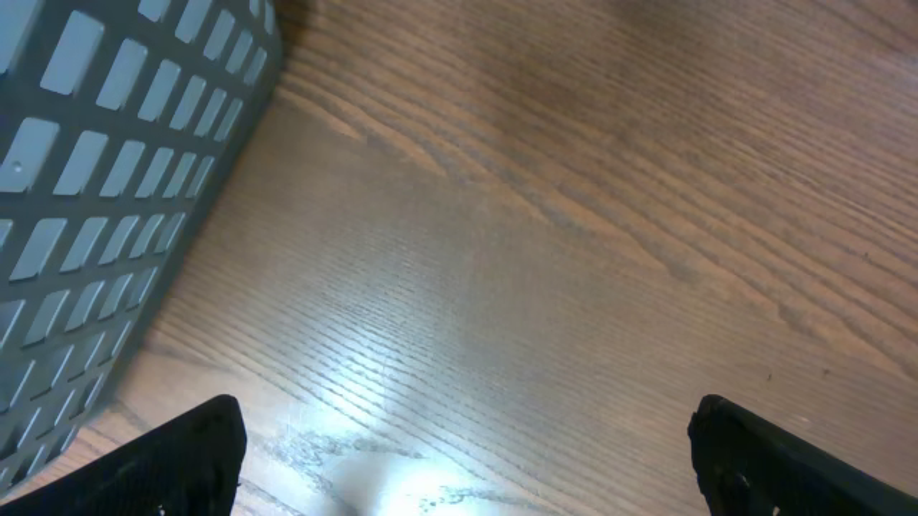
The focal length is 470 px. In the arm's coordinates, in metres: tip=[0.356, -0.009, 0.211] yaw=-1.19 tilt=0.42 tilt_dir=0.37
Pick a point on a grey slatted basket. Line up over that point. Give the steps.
Grey slatted basket: at (138, 78)
Going straight down, the gripper lands at: (457, 298)
Offset right in the picture ≈ -0.124 m
Offset up in the picture ≈ 0.099 m
Picture right, in the arm's axes = (cos(yaw), sin(yaw)) = (cos(-1.19), sin(-1.19)) = (0.372, -0.928)
Picture up, in the arm's axes = (-sin(yaw), cos(yaw)) = (0.928, 0.372)
Move = offset right × picture right + offset up × picture up = -0.124 × (0.372, -0.928) + 0.099 × (0.928, 0.372) = (0.046, 0.152) m
New position = tip + move = (0.356, -0.009) + (0.046, 0.152) = (0.402, 0.143) m
Length of the move = √(0.046² + 0.152²) = 0.159 m
Lined up before the move (within 0.02 m)? 0.159 ≥ 0.02, so no
